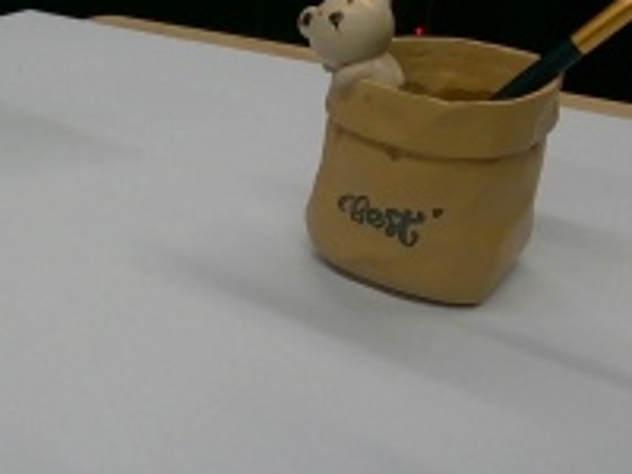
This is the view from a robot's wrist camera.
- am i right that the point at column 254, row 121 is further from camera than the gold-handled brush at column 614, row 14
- yep
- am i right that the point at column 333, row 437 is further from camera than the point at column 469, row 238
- nope
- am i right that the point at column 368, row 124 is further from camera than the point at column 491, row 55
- nope
